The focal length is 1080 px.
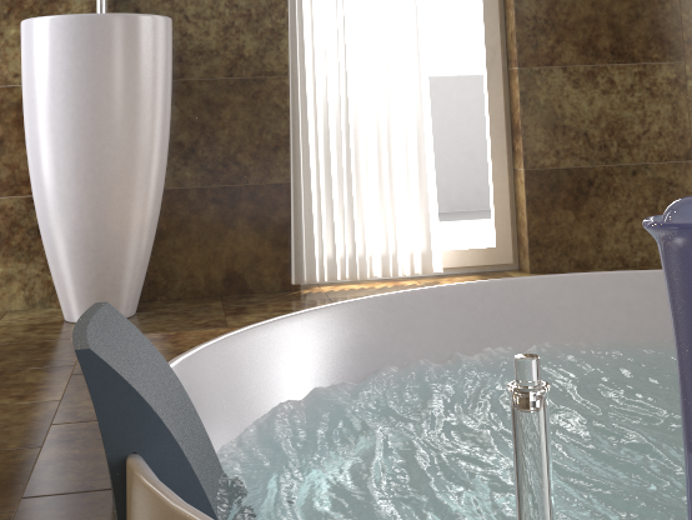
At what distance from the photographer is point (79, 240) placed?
325 centimetres

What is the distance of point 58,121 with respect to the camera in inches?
125

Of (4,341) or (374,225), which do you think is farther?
(374,225)

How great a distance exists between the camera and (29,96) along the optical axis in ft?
10.6

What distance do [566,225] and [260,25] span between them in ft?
4.20

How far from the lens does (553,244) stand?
388 cm

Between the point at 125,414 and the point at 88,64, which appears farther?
the point at 88,64

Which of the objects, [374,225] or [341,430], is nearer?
[341,430]

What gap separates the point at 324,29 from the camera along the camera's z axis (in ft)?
11.9

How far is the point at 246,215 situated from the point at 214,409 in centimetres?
191

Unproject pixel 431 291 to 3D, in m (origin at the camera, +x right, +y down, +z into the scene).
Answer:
(0.18, 0.06, 2.39)

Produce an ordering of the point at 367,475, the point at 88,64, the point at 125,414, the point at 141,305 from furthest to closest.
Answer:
1. the point at 141,305
2. the point at 88,64
3. the point at 367,475
4. the point at 125,414

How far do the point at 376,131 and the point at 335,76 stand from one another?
0.77 ft

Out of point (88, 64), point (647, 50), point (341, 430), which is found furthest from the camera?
point (647, 50)

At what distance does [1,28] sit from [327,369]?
1979mm

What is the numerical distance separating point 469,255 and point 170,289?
104 cm

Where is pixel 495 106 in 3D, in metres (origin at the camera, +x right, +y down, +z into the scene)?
(0.54, -0.54, 3.89)

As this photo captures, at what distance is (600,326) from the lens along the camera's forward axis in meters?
2.43

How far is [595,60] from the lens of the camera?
3.82 m

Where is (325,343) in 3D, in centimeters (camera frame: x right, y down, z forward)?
(-4, 15, 218)

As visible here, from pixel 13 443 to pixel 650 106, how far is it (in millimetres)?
2554

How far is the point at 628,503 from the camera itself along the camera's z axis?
4.89 feet

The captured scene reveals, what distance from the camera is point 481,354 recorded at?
2.35 m
